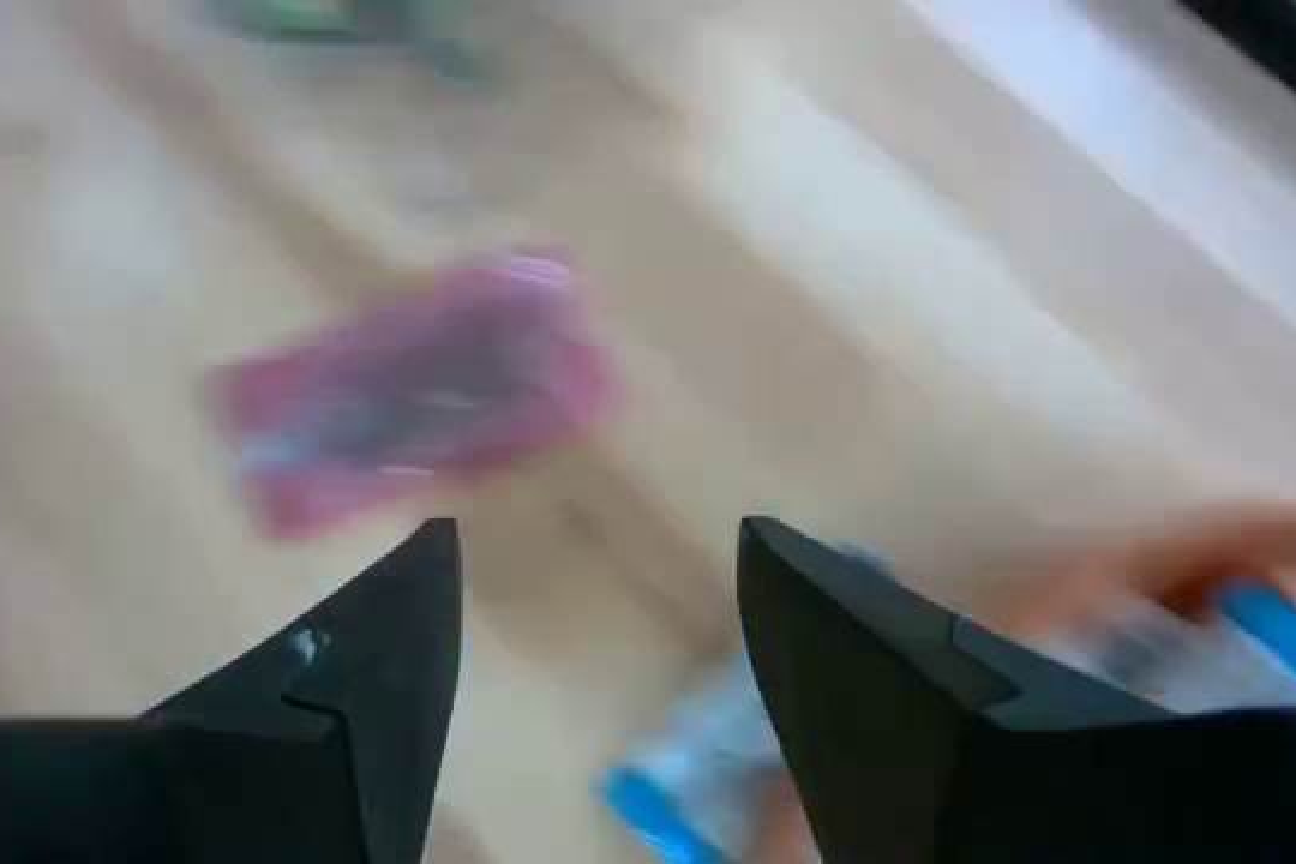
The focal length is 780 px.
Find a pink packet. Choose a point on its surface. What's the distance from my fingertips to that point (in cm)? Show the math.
Where the fingertips would meet: pixel (623, 561), depth ≈ 10.9 cm
Pink packet: pixel (418, 394), depth ≈ 23.0 cm
Ahead = object depth - fingertip depth = 23.0 - 10.9 = 12.1 cm
Right of the fingertips ≈ -4.8 cm
Down from the fingertips ≈ -2.8 cm
Distance = √(ahead² + right² + down²) = √(12.1² + (-4.8)² + (-2.8)²) = 13.3 cm
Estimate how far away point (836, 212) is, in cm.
22.8
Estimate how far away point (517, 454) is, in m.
0.228
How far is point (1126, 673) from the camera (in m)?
0.187
